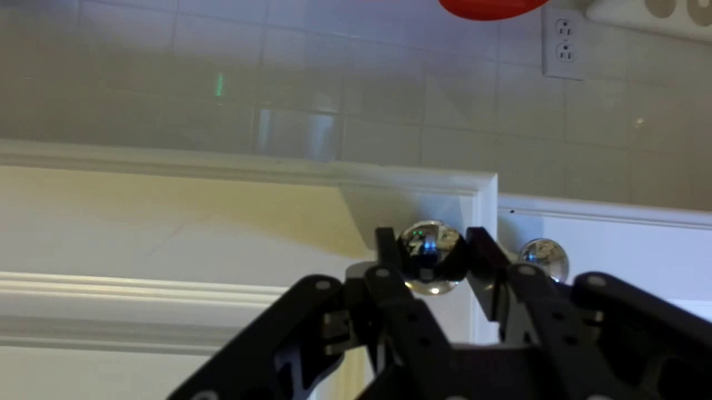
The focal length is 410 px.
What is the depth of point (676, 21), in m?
0.670
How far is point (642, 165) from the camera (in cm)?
66.0
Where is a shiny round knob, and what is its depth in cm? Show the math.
Pixel: (542, 253)
Edge pixels: (526, 244), (569, 269)
Span in pixels = √((569 - 526)² + (269 - 244)²) = 50 px
Actual span ≈ 3.1 cm
Distance = focal length · actual span / span in pixels = 410 · 3.1 / 50 = 25.4 cm
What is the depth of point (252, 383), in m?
0.084
